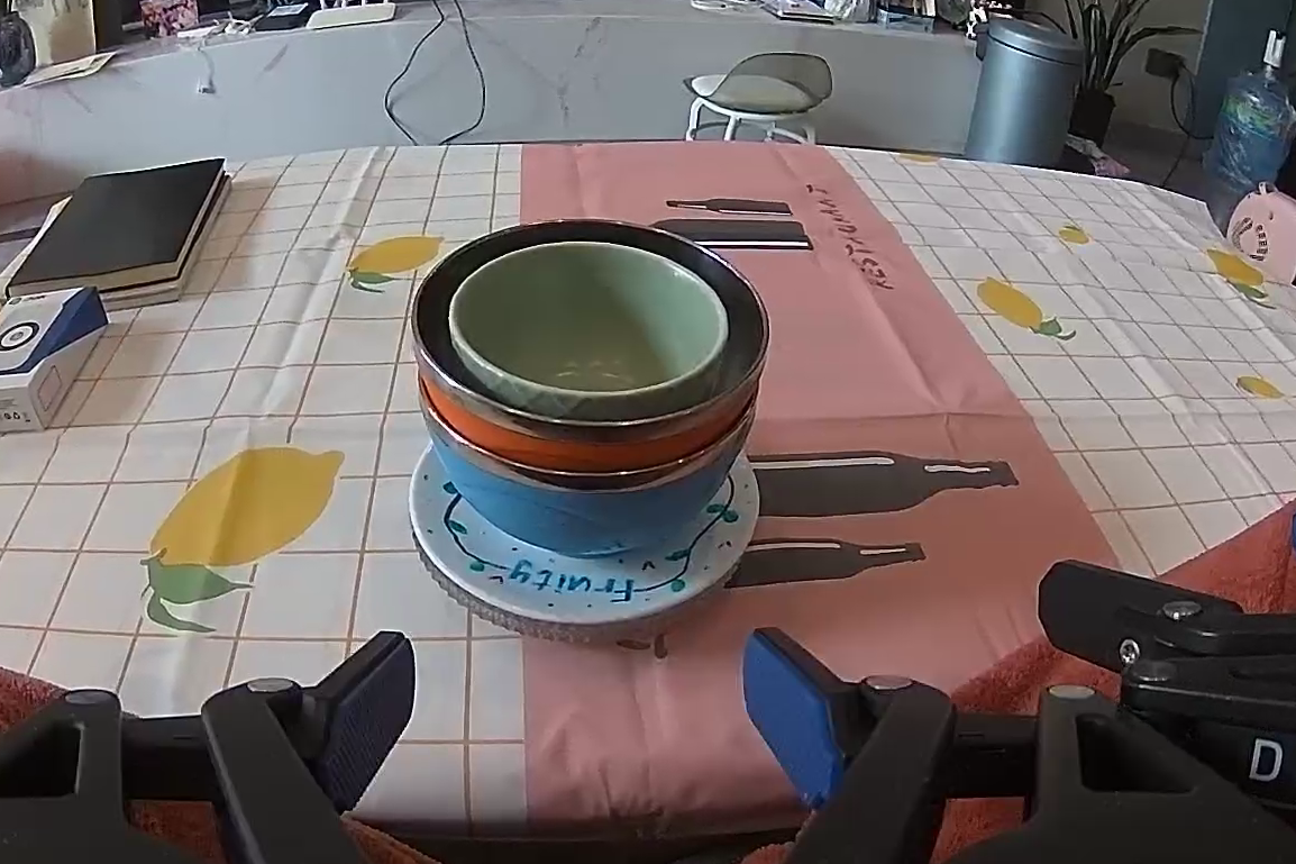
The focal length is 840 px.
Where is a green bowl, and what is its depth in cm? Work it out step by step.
Location: (571, 327)
Opposite edges: (449, 330), (727, 330)
Size in the image = 727 - 449 = 278 px
Real size ≈ 9.7 cm
Depth = focal length · real size / size in the image = 840 · 9.7 / 278 = 29.3 cm
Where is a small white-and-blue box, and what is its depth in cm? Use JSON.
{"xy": [34, 348], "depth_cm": 42.8}
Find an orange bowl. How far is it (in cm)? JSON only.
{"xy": [551, 454], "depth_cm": 25.9}
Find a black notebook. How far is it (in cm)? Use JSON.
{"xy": [127, 232], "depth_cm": 55.4}
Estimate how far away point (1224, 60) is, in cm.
185.8
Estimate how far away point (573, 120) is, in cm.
178.0
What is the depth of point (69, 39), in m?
1.631
